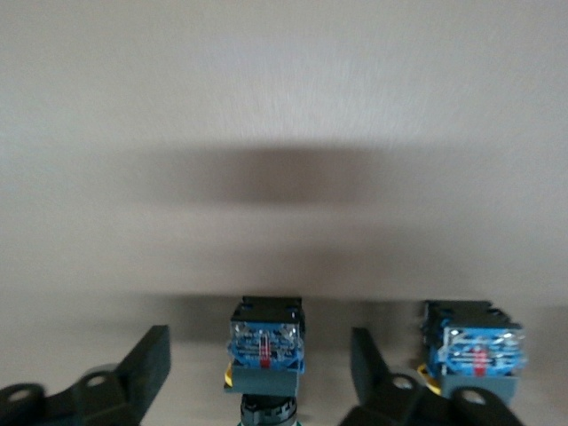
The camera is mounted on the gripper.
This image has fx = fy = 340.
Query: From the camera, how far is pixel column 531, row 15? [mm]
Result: 146 millimeters
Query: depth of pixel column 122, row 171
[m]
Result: 0.174 meters
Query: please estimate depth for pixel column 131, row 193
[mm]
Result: 176 millimeters
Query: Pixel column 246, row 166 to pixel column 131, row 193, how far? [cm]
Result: 6.2 centimeters
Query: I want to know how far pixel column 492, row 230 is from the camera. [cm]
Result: 16.6 centimeters
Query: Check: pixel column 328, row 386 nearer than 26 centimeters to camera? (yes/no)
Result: yes
